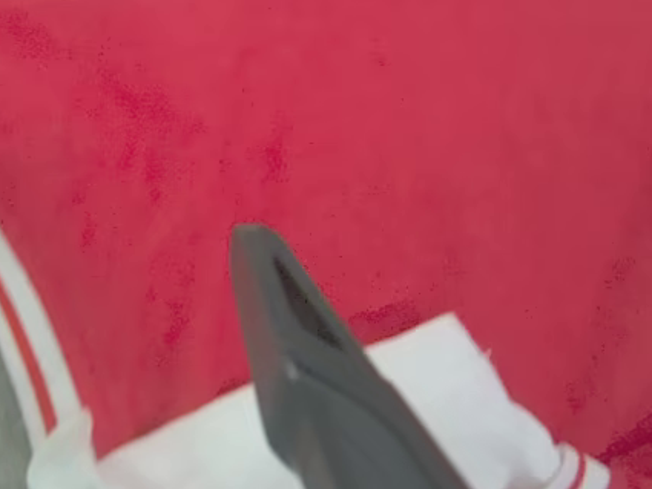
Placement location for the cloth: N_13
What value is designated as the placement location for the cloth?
N_13
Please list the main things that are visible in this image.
Red fabric, white fabric, striped trim, grey gripper finger
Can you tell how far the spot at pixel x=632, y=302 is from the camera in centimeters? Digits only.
25.2
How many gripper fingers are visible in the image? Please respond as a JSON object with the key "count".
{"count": 1}
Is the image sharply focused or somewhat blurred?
Somewhat blurred
